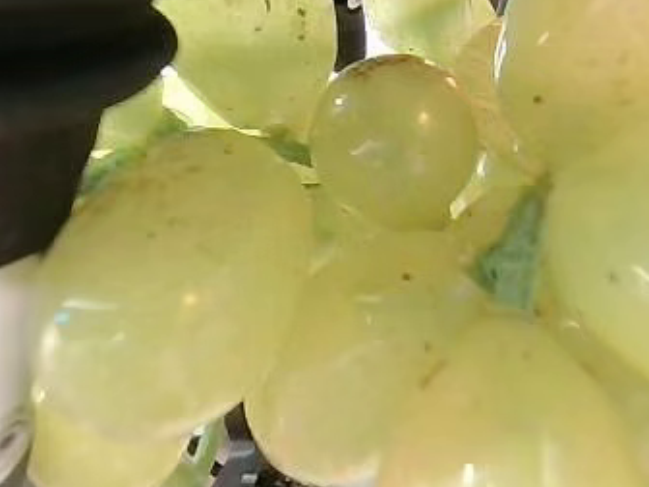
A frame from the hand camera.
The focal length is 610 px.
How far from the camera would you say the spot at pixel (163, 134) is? ~7.4 centimetres.
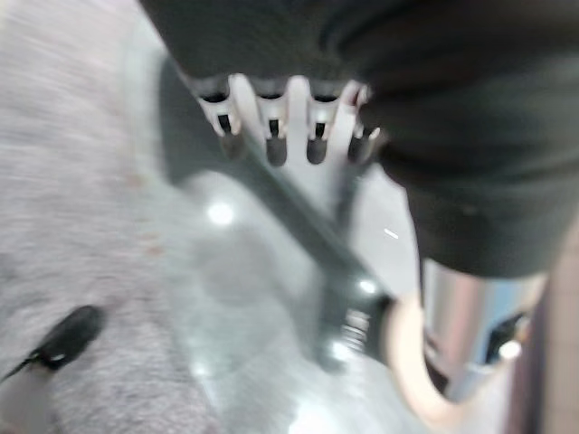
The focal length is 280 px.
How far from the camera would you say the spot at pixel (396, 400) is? ~42.2 centimetres.
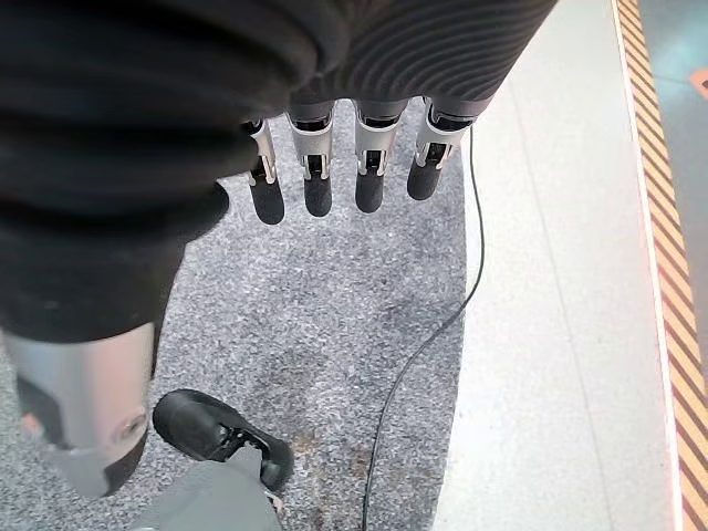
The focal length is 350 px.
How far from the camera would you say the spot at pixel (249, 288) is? ~55.9 centimetres.
